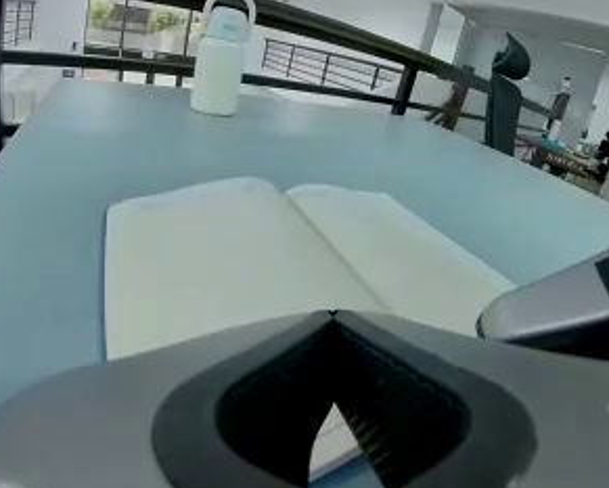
**Question:** The surface at (250, 3) — depth? No need to be exact. Say it as you would aloud.
**Answer:** Forty-three centimetres

**Question:** The surface at (61, 241) — depth? No need to be exact. Say it as you would aloud.
**Answer:** Nineteen centimetres

**Question:** The surface at (214, 107) — depth? No need to be exact. Say it as you would aloud.
**Answer:** Forty-nine centimetres

**Question:** The surface at (151, 61) — depth? No need to be exact. Say it as you would aloud.
**Answer:** Sixty-six centimetres

**Question:** The surface at (51, 28) — depth? No need to be exact. Say it as you would aloud.
**Answer:** Four hundred eight centimetres

**Question:** The surface at (327, 120) — depth? No need to be exact. Say it as you would aloud.
**Answer:** Sixty-eight centimetres

**Question:** how far the surface at (214, 107) from the surface at (415, 283)
No need to be exact. Say it as you would aloud.
**Answer:** Forty-four centimetres

